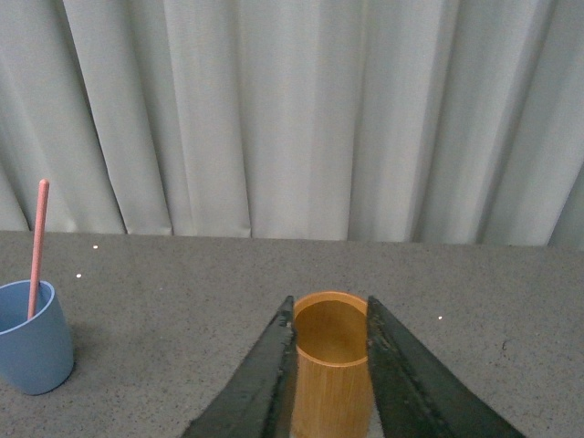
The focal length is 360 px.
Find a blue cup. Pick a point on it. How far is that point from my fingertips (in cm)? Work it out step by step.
Where the fingertips would meet: pixel (320, 305), depth ≈ 10.0 cm
Blue cup: pixel (35, 344), depth ≈ 35.0 cm
Forward = object depth − fingertip depth = 35.0 − 10.0 = 25.0 cm
Right of the fingertips ≈ -25.8 cm
Down from the fingertips ≈ 9.5 cm
Distance = √(forward² + right² + down²) = √(25.0² + (-25.8)² + 9.5²) = 37.2 cm
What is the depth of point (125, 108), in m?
0.520
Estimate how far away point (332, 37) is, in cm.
47.0
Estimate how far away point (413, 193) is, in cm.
59.5
